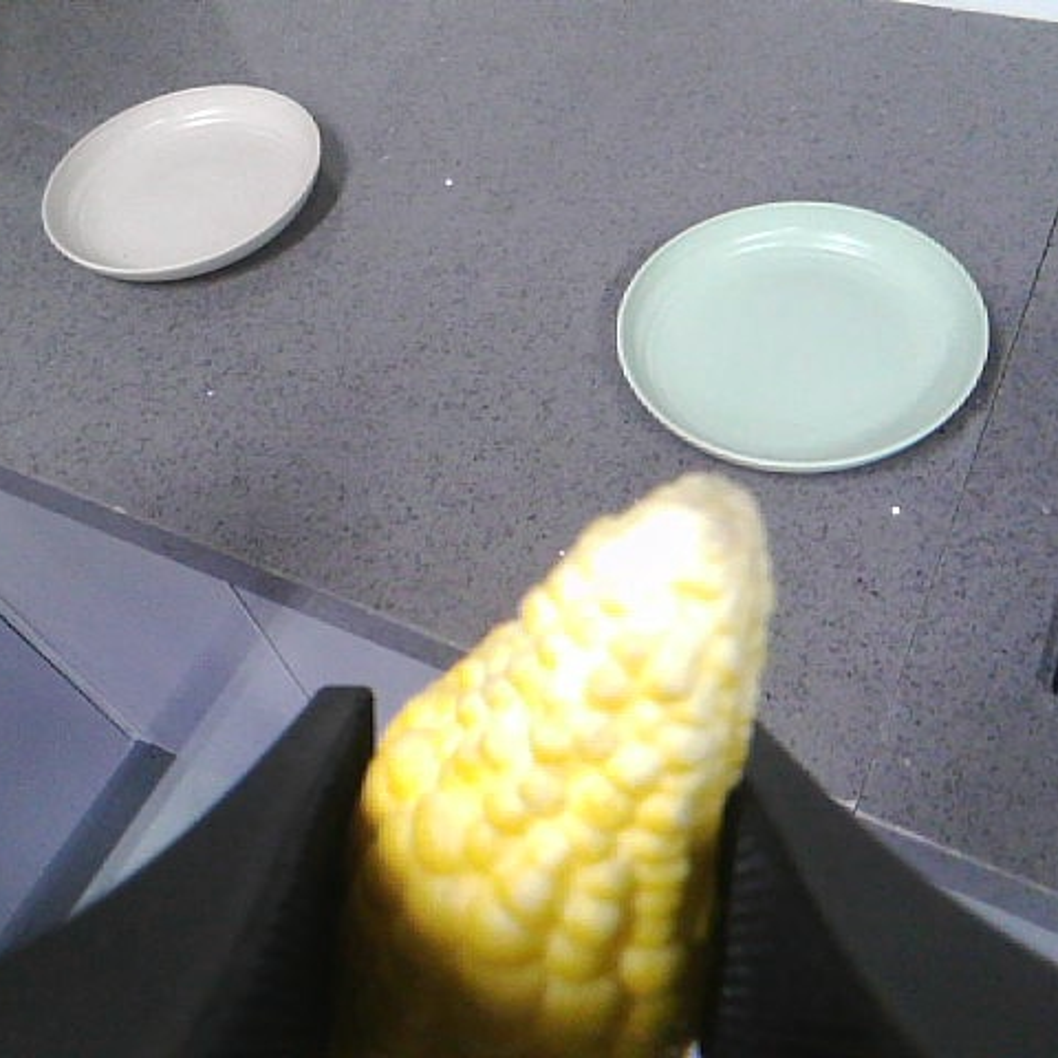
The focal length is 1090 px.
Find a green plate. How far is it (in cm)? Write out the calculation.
Position in the image: (805, 333)
Opposite edges: (618, 337), (988, 337)
Span in pixels = 988 - 618 = 370 px
Real span ~ 19.3 cm
Depth = focal length * real span / span in pixels = 1090 * 19.3 / 370 = 56.9 cm
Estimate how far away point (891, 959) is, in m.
0.070
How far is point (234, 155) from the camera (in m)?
0.799
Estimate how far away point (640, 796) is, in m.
0.091
